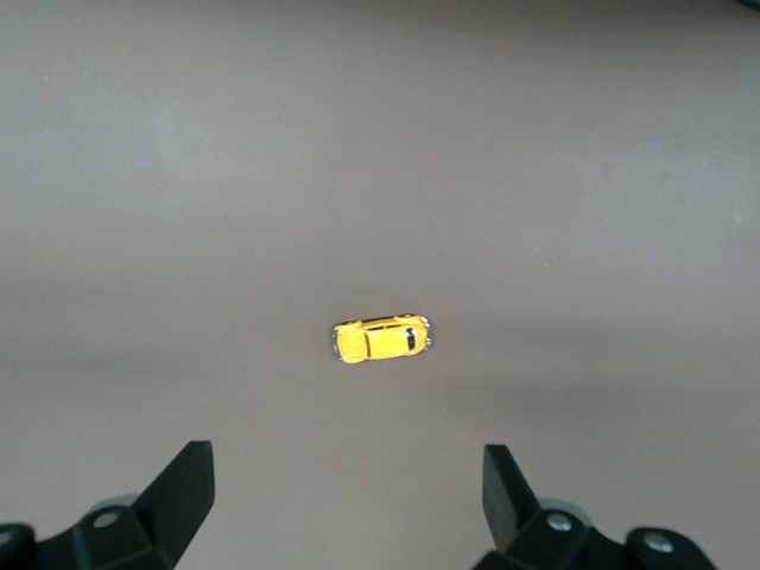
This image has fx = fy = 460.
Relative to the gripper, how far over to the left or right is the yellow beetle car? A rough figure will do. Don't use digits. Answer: right twenty-one millimetres
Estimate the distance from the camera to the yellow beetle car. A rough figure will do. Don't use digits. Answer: five hundred eleven millimetres
